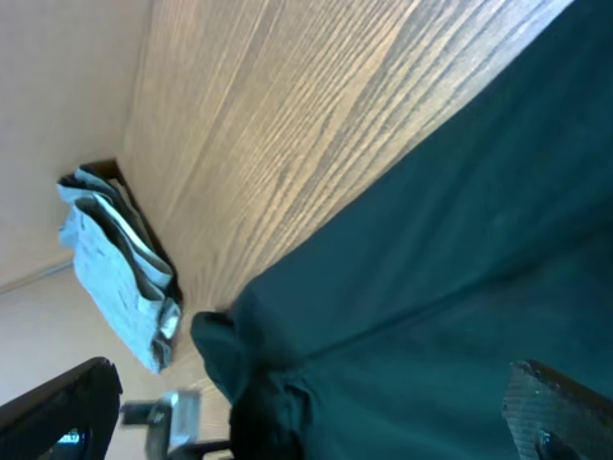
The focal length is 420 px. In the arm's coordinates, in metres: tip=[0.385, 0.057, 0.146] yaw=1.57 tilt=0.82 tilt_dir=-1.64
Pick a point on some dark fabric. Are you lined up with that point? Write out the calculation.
Dark fabric: pixel (526, 248)
Where the gripper would land, going straight down: (552, 221)
Error right in the image ≈ -0.009 m
Error up in the image ≈ -0.016 m
Image right, in the arm's axes = (cos(yaw), sin(yaw)) = (cos(1.57), sin(1.57)) = (0.001, 1.000)
Image up, in the arm's axes = (-sin(yaw), cos(yaw)) = (-1.000, 0.001)
Move = error right · image right + error up · image up = -0.009 · (0.001, 1.000) + (-0.016) · (-1.000, 0.001) = (0.016, -0.009) m
Target = tip + move = (0.385, 0.057) + (0.016, -0.009) = (0.401, 0.048) m
Distance to move = √(0.016² + (-0.009)²) = 0.018 m
Lined up (within 0.02 m)? 0.018 < 0.02, so yes
